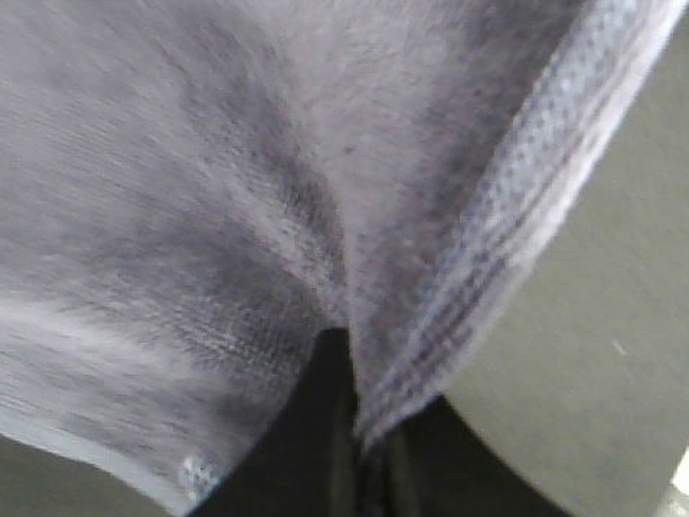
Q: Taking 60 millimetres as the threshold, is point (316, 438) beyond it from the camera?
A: Yes
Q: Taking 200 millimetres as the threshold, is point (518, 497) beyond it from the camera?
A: No
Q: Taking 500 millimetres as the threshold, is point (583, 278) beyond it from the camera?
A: No
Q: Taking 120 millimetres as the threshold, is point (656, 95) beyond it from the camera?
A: Yes
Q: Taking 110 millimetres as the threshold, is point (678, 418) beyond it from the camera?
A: Yes
